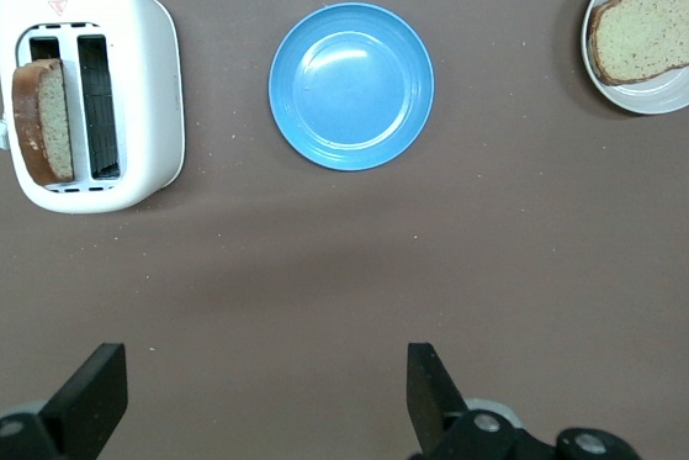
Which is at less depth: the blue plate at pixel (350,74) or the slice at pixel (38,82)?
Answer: the slice
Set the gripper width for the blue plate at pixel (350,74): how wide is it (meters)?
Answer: 0.198 meters
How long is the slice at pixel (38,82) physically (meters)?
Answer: 0.099 meters
